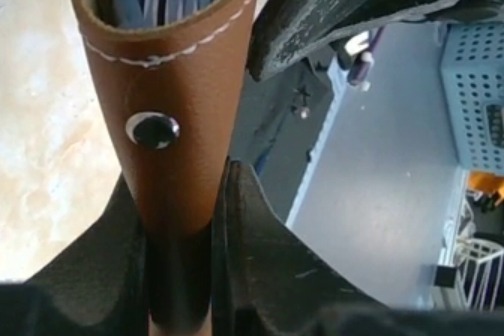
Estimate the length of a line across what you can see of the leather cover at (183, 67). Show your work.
True size ≈ 2.1 cm
Edge pixels: (87, 54), (243, 76)
Apparent size = √((243 - 87)² + (76 - 54)²) = 158 px
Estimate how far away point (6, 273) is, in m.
0.250
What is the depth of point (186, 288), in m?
0.112
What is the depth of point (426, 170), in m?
0.790
